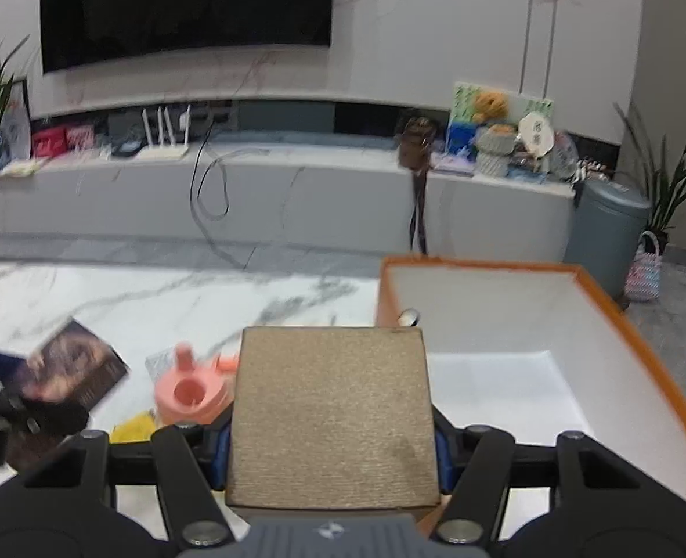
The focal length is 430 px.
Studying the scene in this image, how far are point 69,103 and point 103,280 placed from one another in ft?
4.96

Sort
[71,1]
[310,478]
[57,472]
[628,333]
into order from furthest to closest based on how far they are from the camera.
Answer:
[71,1]
[628,333]
[310,478]
[57,472]

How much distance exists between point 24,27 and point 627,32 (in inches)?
98.56

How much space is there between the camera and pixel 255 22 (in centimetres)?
126.6

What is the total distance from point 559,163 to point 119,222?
167.3 centimetres

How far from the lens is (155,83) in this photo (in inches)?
58.08

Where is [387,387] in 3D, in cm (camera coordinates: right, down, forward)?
(1.1, 2.6, 10.3)

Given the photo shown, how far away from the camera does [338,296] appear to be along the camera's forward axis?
0.54 meters

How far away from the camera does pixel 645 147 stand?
1361 millimetres

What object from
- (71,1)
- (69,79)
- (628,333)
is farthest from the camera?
(69,79)

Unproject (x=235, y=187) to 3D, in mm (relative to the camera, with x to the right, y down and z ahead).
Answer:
(-361, -312, 1416)

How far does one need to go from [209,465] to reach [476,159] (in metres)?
1.53

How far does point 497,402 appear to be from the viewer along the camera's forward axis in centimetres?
39.1

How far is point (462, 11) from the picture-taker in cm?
127.3

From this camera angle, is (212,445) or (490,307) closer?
(212,445)

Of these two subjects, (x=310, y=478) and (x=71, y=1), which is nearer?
(x=310, y=478)

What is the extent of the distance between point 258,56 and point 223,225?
637 mm

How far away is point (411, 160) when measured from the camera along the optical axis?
136.3cm

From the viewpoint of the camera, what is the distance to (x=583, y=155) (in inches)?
58.85

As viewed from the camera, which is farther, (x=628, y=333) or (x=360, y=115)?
(x=360, y=115)

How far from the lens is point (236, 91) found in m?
1.49

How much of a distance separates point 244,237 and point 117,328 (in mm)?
1069

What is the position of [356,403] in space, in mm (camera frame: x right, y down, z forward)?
(3, 29, 100)
